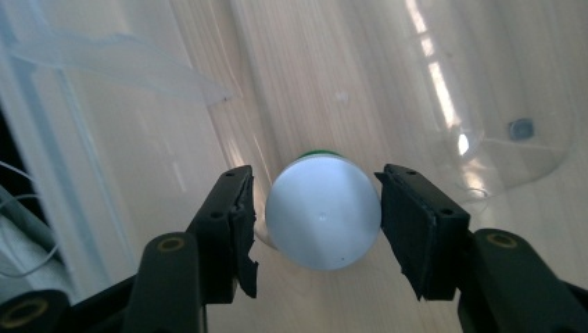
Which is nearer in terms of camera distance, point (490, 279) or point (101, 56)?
point (490, 279)

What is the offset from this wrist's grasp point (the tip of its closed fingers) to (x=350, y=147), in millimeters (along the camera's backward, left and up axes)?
(-43, -20, 16)

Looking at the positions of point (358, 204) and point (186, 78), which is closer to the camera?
point (358, 204)

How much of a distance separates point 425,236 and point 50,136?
193 mm

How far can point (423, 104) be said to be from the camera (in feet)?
0.496

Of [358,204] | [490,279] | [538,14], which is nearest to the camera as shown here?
[490,279]

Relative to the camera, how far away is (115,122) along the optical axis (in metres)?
0.162

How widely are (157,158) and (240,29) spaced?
0.265ft

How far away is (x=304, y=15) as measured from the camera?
0.150 meters

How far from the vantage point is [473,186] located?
15.4 centimetres

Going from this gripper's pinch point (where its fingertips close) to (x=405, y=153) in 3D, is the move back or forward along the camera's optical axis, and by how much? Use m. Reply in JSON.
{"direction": "forward", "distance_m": 0.042}

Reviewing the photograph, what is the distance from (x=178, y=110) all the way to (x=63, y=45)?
0.235ft

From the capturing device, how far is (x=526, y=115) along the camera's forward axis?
0.150 meters

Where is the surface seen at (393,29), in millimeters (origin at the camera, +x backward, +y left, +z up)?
(-149, -49, 68)

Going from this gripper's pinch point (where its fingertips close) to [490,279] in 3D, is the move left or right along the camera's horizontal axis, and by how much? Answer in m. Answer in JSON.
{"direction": "right", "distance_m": 0.028}

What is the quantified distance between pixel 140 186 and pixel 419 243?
146mm

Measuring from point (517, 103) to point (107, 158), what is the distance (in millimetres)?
216

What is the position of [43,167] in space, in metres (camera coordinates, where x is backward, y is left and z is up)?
(-0.167, 0.140, 0.000)

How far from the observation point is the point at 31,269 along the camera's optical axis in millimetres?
193

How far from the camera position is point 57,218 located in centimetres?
17.0

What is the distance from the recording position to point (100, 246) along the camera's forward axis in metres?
0.170

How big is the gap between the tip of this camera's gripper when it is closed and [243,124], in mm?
64

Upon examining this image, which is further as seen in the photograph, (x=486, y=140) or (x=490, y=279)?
(x=486, y=140)

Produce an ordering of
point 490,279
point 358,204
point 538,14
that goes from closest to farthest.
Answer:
point 490,279, point 358,204, point 538,14

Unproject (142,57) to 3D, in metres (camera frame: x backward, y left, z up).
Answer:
(-0.158, 0.080, 0.057)

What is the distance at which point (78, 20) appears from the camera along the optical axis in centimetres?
15.8

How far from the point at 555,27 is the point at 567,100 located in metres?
0.036
